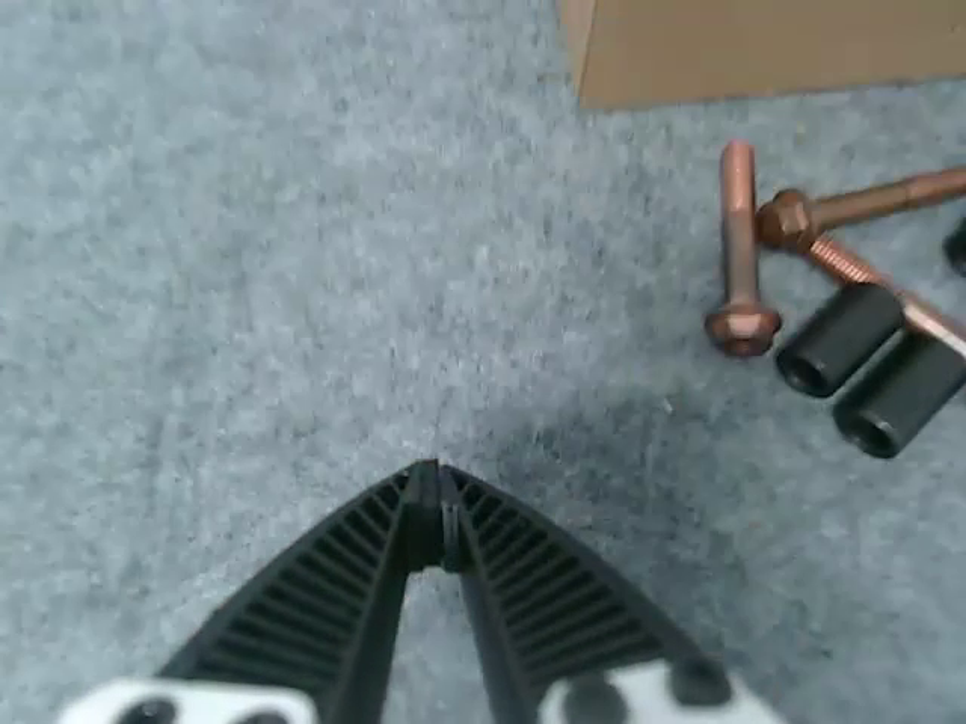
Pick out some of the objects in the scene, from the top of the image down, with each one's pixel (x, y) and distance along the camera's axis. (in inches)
1. cardboard box: [624, 53]; 8.2 in
2. copper bolt: [793, 219]; 8.0 in
3. black cylinder: [954, 248]; 8.3 in
4. copper bolt: [824, 252]; 8.3 in
5. black cylinder: [859, 319]; 7.6 in
6. copper bolt: [743, 325]; 7.6 in
7. black cylinder: [891, 404]; 7.2 in

